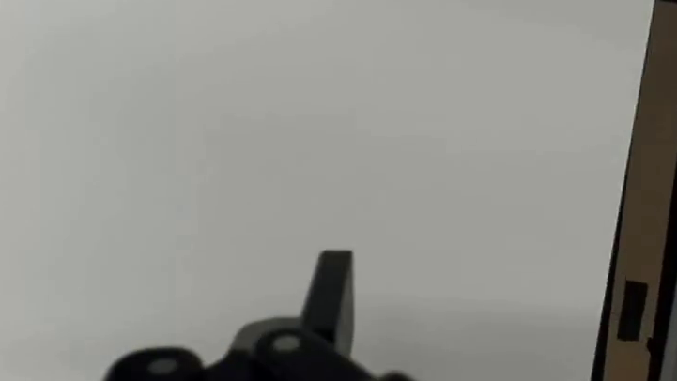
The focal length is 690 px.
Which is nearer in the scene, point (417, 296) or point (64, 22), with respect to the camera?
point (64, 22)

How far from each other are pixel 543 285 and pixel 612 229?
0.06 meters

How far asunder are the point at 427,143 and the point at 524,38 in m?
0.08

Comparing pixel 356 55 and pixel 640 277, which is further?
pixel 640 277

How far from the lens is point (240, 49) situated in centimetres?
36.7

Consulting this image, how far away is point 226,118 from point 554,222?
20.4 centimetres

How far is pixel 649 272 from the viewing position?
148.1 cm

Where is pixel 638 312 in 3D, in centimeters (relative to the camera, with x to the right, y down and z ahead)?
(67.8, 27.5, 149.5)

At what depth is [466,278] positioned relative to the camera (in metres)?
0.41

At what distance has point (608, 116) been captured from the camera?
40.7 cm

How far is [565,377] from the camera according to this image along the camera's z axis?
432 millimetres

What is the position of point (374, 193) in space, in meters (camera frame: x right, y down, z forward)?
(0.021, 0.002, 0.391)

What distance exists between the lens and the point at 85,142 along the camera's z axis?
363 mm

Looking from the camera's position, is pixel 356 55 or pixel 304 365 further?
pixel 356 55

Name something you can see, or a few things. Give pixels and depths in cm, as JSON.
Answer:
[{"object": "brown strip", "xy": [650, 160], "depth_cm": 143.3}]

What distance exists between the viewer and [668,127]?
4.677 feet

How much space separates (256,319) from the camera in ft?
1.29

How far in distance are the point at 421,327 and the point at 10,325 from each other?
221 mm
